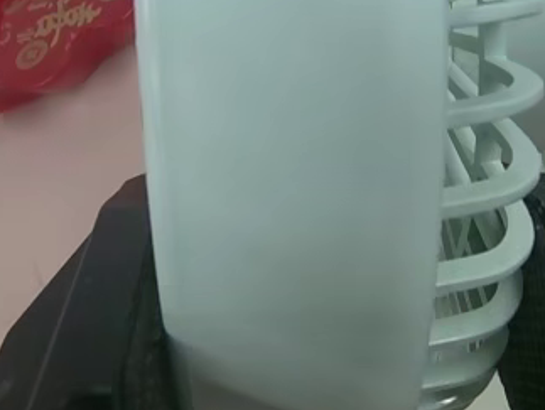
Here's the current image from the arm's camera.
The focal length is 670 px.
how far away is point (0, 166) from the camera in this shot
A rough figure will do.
0.40 m.
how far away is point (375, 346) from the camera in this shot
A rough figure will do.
0.06 m.
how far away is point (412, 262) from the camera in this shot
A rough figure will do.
0.06 m.
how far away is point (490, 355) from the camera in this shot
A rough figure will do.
0.08 m.
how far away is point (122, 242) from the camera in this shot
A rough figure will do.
0.07 m.
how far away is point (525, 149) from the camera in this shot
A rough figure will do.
0.07 m.
